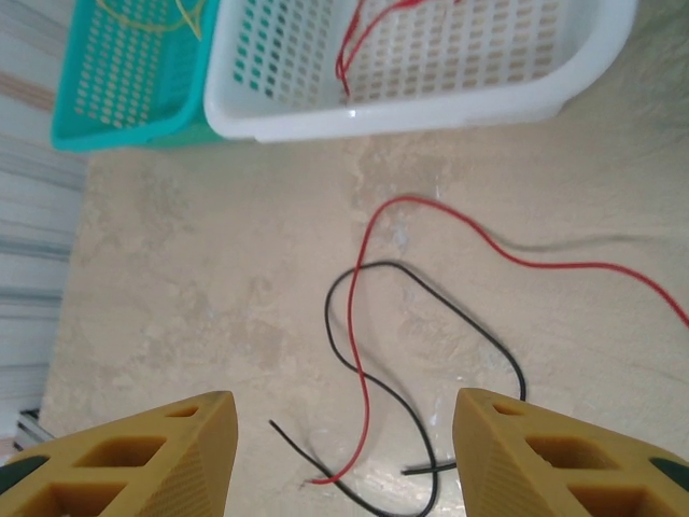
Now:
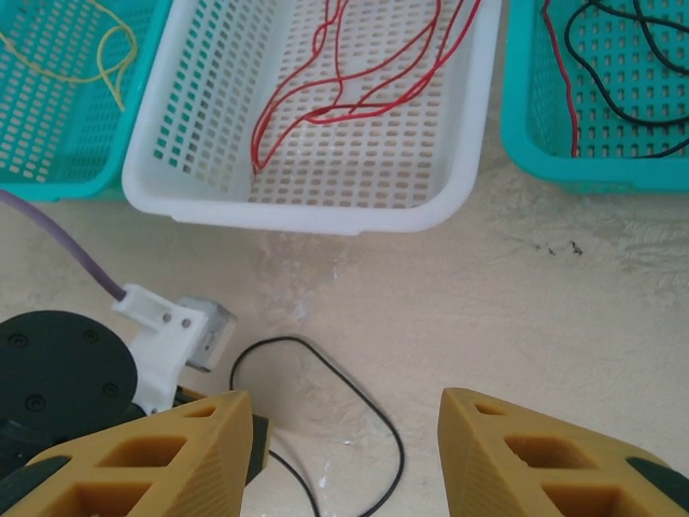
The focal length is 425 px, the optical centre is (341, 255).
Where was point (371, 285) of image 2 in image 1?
[482, 202]
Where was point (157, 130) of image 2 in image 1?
[235, 51]
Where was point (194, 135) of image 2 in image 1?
[273, 54]
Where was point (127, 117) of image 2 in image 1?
[205, 44]
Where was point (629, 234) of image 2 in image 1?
out of view
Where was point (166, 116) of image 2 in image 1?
[242, 34]
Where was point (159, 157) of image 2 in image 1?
[240, 81]
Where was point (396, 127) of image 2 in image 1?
[506, 8]
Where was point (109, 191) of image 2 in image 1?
[196, 126]
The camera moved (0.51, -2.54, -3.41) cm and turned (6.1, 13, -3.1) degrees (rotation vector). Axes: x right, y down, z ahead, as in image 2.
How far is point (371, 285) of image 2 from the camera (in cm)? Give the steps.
Same point in image 1: (482, 202)
Lens distortion: small
With the camera's turn undone = (482, 202) rotated by (-6.1, -13, 3.1) degrees = (382, 254)
Parallax in y = 254 - 285 = -31 px
Pixels from centre = 254 - 255 = -1 px
Depth = (focal length * move down - pixels from centre * move ahead) / parallax = (425 * (-2.54) - (-1) * (-3.41)) / (-31) = (-1079.5 - 3.41) / (-31) = -1082.91 / (-31) = 34.9 cm
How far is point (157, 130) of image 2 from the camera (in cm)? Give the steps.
Same point in image 1: (235, 51)
Lens distortion: small
With the camera's turn undone = (235, 51) rotated by (-6.1, -13, 3.1) degrees = (143, 82)
Parallax in y = 82 - 130 = -48 px
Pixels from centre = 82 - 255 = -173 px
Depth = (focal length * move down - pixels from centre * move ahead) / parallax = (425 * (-2.54) - (-173) * (-3.41)) / (-48) = (-1079.5 - 589.93) / (-48) = -1669.43 / (-48) = 34.8 cm
